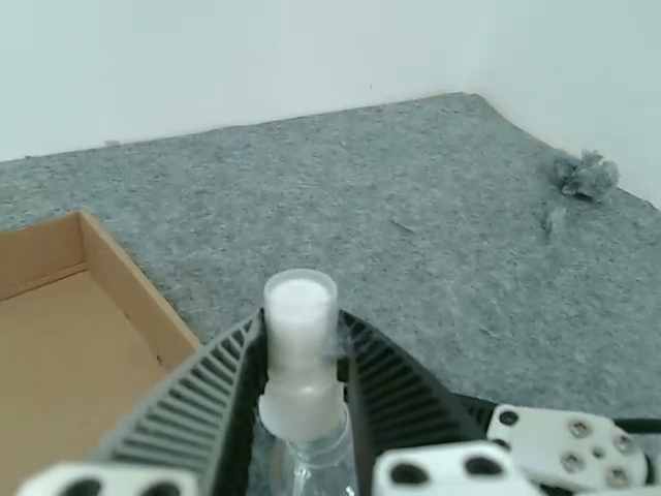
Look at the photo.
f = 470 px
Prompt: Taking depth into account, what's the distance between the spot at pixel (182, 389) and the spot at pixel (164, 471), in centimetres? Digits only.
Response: 2.3

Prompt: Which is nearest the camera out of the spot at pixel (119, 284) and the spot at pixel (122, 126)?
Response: spot at pixel (119, 284)

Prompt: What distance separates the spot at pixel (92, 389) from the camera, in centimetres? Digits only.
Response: 26.4

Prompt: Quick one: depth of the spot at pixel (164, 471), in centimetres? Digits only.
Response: 7.3

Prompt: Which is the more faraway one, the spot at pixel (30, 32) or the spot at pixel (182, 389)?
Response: spot at pixel (30, 32)

